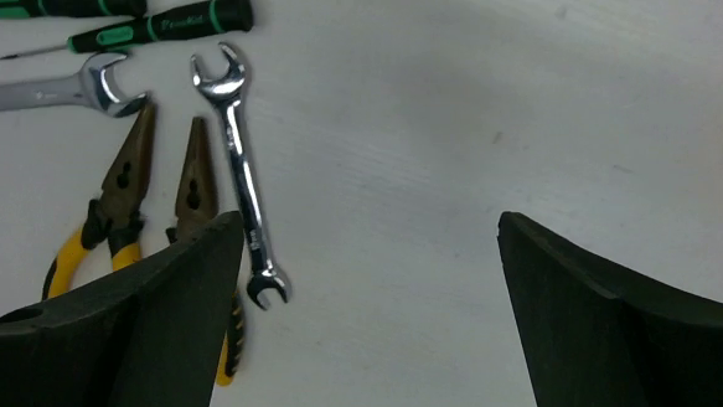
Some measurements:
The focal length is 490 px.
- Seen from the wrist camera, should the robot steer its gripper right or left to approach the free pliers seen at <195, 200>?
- left
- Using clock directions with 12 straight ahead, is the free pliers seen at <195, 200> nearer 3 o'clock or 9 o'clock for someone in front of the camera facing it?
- 3 o'clock
